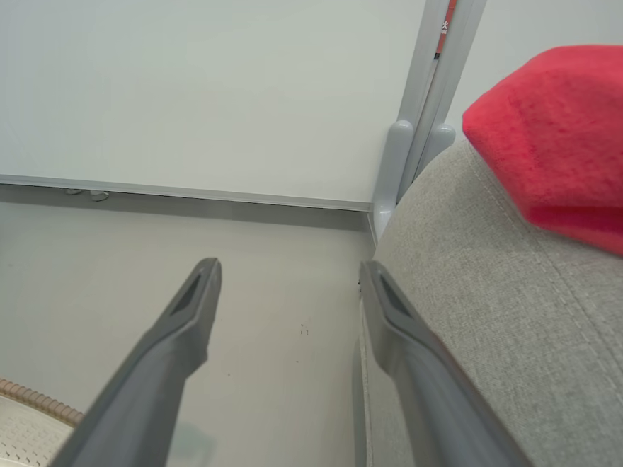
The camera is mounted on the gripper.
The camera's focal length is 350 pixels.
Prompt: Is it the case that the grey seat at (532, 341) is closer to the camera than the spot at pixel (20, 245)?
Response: Yes

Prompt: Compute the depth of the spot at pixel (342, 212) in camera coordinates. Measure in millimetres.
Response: 769 mm

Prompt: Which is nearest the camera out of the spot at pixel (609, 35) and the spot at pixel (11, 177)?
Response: The spot at pixel (609, 35)

